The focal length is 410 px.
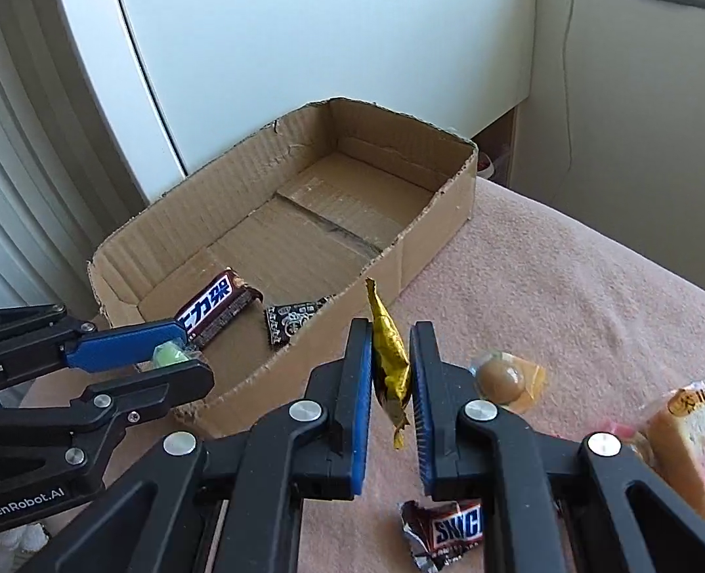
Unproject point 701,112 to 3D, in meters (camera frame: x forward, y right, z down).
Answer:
(0.390, 0.519, -0.240)

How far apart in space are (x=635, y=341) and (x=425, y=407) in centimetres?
21.1

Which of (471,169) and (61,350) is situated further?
(471,169)

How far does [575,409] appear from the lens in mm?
201

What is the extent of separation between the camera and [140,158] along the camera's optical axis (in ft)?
0.878

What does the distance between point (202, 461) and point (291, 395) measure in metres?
0.153

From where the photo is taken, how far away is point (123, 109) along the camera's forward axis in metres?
0.236

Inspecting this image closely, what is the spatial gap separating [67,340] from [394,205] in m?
0.255

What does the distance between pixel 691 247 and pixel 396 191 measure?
0.593 meters

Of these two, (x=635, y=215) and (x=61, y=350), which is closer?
(x=61, y=350)

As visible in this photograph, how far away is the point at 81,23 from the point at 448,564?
0.373m

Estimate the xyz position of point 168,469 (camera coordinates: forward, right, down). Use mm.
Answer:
(66, -35, 36)

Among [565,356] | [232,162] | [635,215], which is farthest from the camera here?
[635,215]

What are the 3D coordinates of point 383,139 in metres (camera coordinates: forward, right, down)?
(0.332, 0.026, -0.126)

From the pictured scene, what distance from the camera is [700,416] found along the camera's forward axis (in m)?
0.143

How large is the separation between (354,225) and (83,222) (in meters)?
0.317

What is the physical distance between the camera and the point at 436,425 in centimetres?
7.9

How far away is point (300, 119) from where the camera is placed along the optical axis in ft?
1.110

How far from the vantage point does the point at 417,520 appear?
0.579 feet

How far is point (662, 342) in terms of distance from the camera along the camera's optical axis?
20.9 cm

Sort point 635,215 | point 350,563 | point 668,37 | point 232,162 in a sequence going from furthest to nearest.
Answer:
1. point 635,215
2. point 668,37
3. point 232,162
4. point 350,563

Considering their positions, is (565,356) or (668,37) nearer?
(565,356)

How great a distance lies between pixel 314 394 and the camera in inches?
3.67
